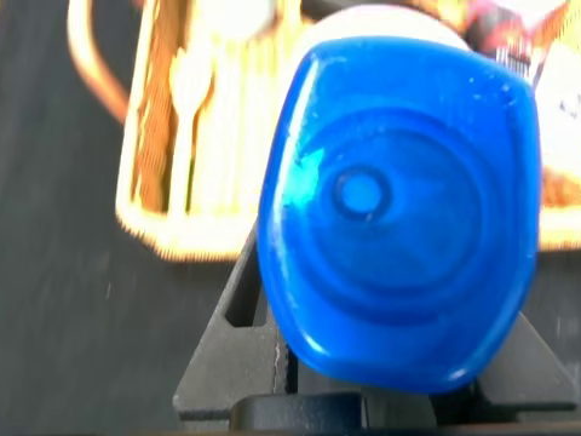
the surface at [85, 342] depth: 31 cm.
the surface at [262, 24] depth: 38 cm.
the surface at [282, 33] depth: 40 cm.
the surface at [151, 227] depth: 27 cm.
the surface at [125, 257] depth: 33 cm.
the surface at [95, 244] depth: 34 cm.
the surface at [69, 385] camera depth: 30 cm.
